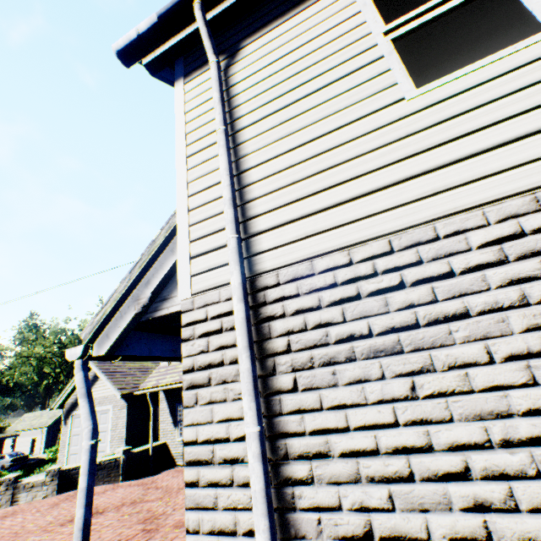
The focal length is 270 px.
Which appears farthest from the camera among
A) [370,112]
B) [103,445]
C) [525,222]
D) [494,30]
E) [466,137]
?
[103,445]

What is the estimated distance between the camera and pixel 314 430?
1565 mm

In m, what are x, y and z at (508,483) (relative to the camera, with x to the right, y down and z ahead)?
(1.05, 0.94, 1.19)

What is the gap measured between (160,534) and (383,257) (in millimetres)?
7911

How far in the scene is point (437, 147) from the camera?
178 cm

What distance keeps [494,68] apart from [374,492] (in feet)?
8.75

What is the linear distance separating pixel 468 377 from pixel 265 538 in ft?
4.34

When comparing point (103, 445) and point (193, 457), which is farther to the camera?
point (103, 445)

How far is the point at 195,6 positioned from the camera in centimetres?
297

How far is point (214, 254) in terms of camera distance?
2.27 meters

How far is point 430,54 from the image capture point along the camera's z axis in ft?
12.7

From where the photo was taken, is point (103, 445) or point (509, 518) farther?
point (103, 445)

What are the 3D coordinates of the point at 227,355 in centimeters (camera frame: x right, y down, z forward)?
(-31, 61, 194)

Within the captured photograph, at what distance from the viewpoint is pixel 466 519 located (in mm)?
1212

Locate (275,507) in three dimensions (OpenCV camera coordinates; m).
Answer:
(0.03, 1.34, 1.53)

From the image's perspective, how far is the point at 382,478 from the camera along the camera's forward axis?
1.38m

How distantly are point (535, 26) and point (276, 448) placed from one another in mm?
6104

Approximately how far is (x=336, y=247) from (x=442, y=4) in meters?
2.15

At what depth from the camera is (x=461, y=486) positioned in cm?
125

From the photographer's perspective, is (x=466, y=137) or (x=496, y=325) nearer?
(x=496, y=325)

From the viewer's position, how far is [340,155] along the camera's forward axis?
2.06 meters

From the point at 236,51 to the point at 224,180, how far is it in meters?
1.85

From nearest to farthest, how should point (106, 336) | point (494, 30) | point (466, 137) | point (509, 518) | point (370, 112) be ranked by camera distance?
1. point (509, 518)
2. point (466, 137)
3. point (370, 112)
4. point (106, 336)
5. point (494, 30)
